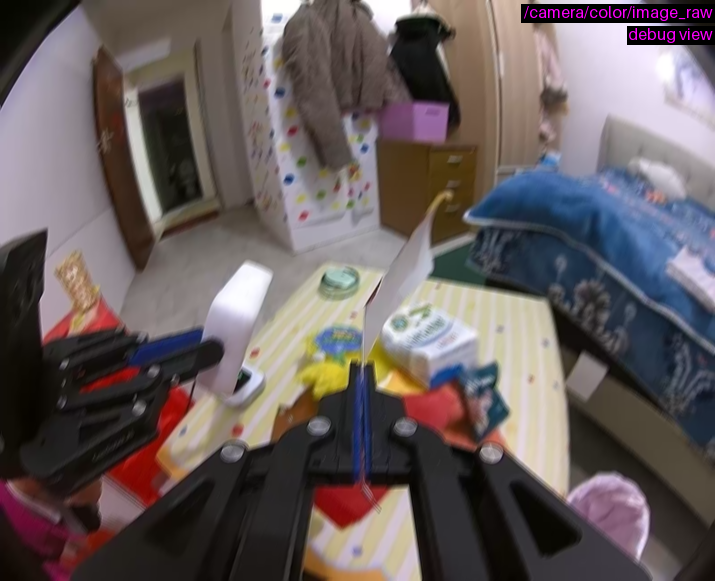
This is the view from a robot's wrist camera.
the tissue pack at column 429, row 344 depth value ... 255 mm.
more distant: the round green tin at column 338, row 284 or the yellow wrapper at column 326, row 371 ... The round green tin.
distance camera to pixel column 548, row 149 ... 1670 mm.
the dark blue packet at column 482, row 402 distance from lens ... 246 mm.
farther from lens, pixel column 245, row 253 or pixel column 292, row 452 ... Pixel column 245, row 253.
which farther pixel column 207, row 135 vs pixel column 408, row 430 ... Pixel column 207, row 135.
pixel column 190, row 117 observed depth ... 2460 mm.
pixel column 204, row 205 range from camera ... 3036 mm.
